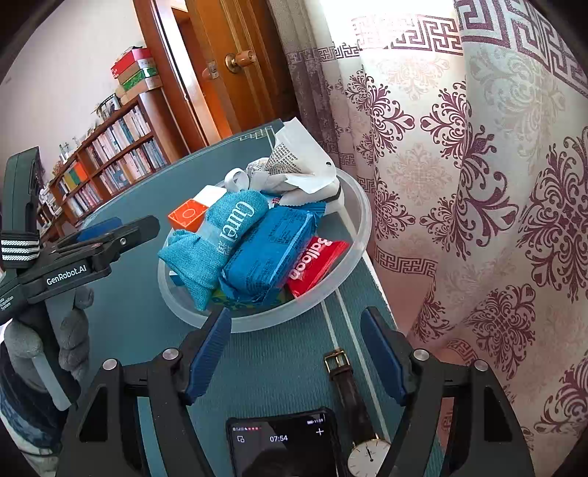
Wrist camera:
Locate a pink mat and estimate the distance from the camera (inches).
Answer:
Not in the image
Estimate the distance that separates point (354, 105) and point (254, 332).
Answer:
21.2 inches
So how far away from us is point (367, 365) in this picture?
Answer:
5.4 inches
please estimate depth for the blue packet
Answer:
6.1 inches
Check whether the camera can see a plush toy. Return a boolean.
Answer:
False
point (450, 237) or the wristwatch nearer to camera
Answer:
The wristwatch
